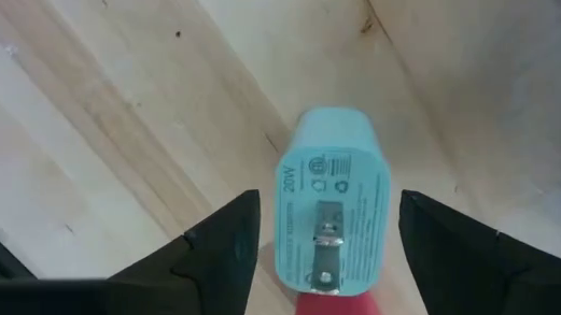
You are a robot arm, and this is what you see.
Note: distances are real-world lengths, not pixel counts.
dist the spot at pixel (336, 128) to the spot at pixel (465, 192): 6.6 cm
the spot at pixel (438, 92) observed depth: 11.5 cm
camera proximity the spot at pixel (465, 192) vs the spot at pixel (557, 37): The spot at pixel (557, 37)
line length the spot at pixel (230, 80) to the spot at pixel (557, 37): 10.8 cm
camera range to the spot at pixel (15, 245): 17.0 cm
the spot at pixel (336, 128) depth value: 9.5 cm
